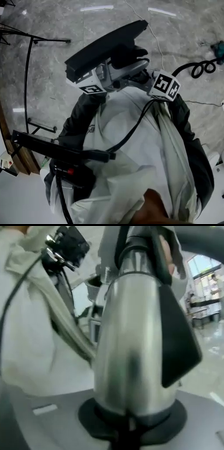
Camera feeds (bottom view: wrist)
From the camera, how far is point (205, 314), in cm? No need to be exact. about 156 cm
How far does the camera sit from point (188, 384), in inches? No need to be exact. about 26 in
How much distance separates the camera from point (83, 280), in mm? about 2381 mm
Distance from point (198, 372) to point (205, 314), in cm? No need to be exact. about 234 cm
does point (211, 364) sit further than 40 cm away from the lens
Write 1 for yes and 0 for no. 1
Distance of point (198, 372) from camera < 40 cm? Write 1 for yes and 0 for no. 0
